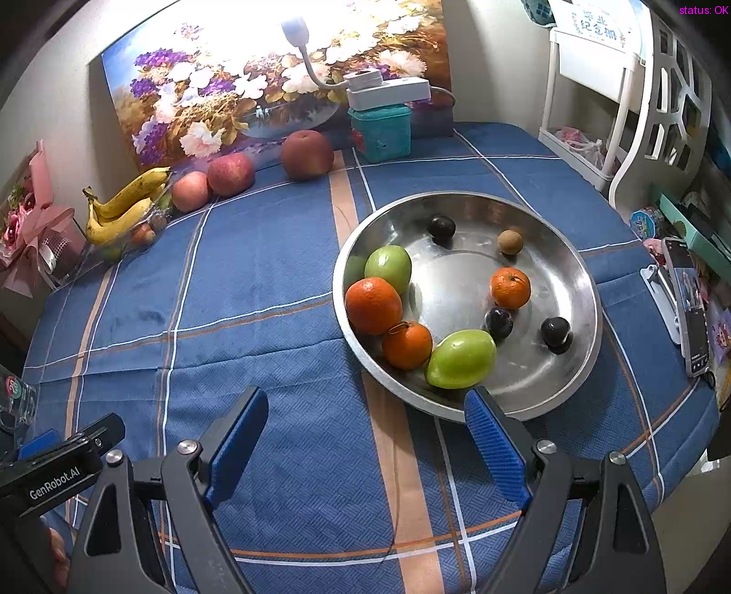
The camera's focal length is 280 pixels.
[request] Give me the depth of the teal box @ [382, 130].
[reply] About 13.0 inches.
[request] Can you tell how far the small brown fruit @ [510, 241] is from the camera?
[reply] About 9.5 inches.
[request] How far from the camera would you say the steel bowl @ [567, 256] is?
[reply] About 8.4 inches.
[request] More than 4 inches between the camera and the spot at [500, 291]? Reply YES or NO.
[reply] YES.
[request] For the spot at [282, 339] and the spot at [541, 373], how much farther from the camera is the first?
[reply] About 1.8 inches.
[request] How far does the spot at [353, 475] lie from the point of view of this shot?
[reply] About 6.6 inches.
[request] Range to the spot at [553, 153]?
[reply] About 14.9 inches.
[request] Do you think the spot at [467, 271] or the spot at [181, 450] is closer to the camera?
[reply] The spot at [181, 450].
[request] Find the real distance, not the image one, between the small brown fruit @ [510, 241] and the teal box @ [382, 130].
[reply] About 9.3 inches.
